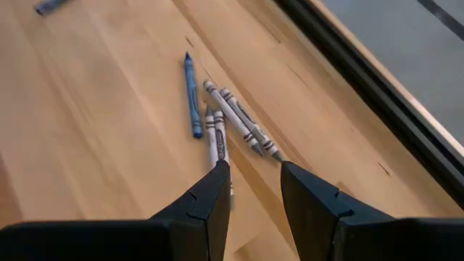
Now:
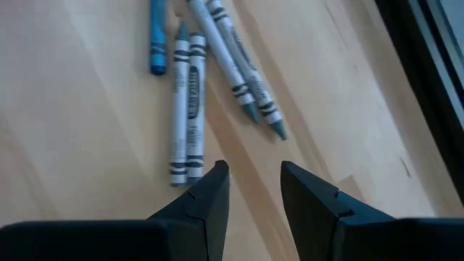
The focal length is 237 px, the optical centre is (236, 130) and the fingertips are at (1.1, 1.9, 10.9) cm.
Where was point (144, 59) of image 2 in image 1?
[189, 131]
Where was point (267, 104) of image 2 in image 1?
[267, 142]
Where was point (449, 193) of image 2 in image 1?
[431, 185]
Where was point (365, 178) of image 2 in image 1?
[353, 182]
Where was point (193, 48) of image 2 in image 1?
[216, 119]
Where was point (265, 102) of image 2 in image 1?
[265, 141]
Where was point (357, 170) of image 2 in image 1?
[344, 176]
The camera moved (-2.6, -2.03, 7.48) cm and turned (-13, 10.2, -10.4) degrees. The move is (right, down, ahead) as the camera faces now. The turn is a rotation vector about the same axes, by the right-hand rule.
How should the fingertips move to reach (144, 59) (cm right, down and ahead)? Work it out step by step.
Same point in image 1: (189, 131)
Lens distortion: small
With the camera's turn undone = (189, 131) rotated by (13, -10.2, 10.4) degrees = (147, 62)
Parallax in x = 147 − 144 = 3 px, too small to triangulate
Depth ≈ 13.0 cm
Right of the camera = (x − centre x) × depth ÷ focal length = (144 − 236) × 13.0 ÷ 237 = -5.0 cm
Down from the camera = (y − centre y) × depth ÷ focal length = (59 − 130) × 13.0 ÷ 237 = -3.9 cm
Offset = (right, down, depth) − fingertips = (-5.0, -3.9, 13.0) − (1.1, 1.9, 10.9) = (-6.1, -5.8, 2.1) cm
Between the fingers? no
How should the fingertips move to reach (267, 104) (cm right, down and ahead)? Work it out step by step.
Same point in image 1: (267, 142)
Lens distortion: small
With the camera's turn undone = (267, 142) rotated by (13, -10.2, 10.4) degrees = (227, 90)
Parallax in x = 227 − 267 = -40 px
Pixels from centre = 227 − 236 = -9 px
Depth = (focal length × move right − pixels from centre × move ahead) ÷ parallax = (237 × (-2.6) − (-9) × 7.48) ÷ (-40) = (-616.2 − (-67.32)) ÷ (-40) = -548.88 ÷ (-40) = 13.7 cm
Right of the camera = (x − centre x) × depth ÷ focal length = (267 − 236) × 13.7 ÷ 237 = 1.8 cm
Down from the camera = (y − centre y) × depth ÷ focal length = (104 − 130) × 13.7 ÷ 237 = -1.5 cm
Offset = (right, down, depth) − fingertips = (1.8, -1.5, 13.7) − (1.1, 1.9, 10.9) = (0.7, -3.4, 2.8) cm
Between the fingers? no
